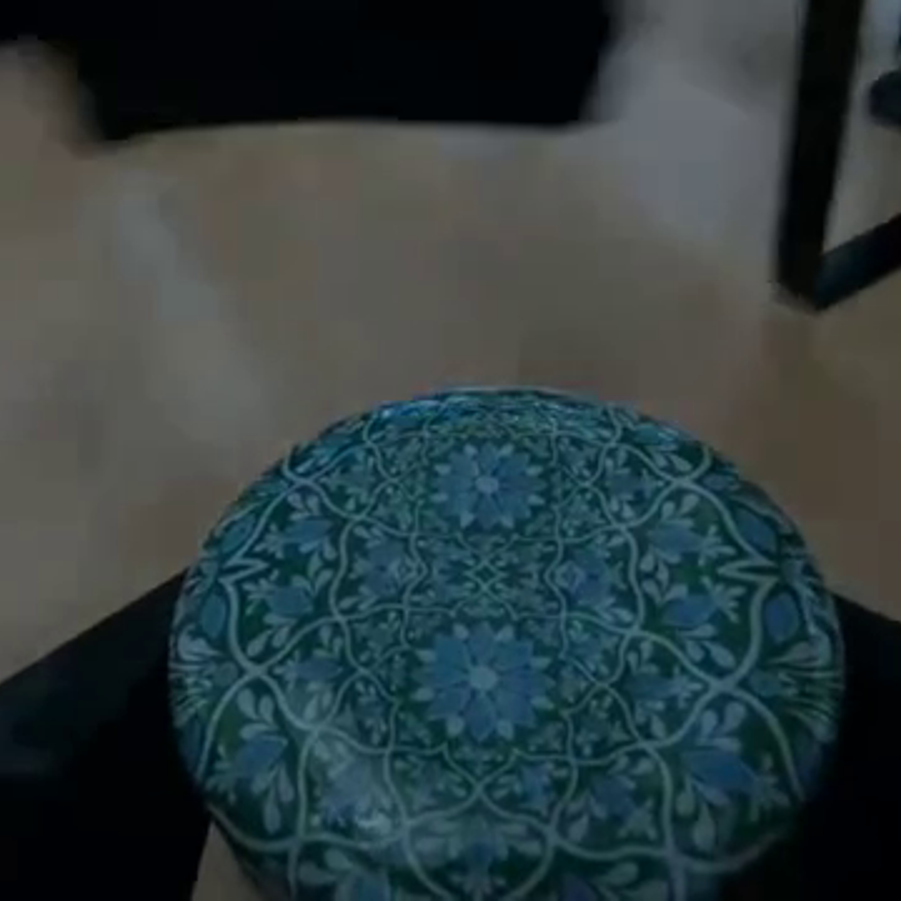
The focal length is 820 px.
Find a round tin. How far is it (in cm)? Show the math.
Pixel: (504, 624)
Endpoints: (171, 644), (842, 644)
Size in the image = 842 - 171 = 671 px
Physical size ≈ 6.1 cm
Depth = focal length * physical size / size in the image = 820 * 6.1 / 671 = 7.5 cm
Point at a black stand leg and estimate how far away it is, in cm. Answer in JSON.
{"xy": [819, 151], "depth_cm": 18.5}
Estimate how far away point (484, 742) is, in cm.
7.1
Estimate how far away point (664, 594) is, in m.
0.078
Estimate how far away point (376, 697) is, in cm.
7.4
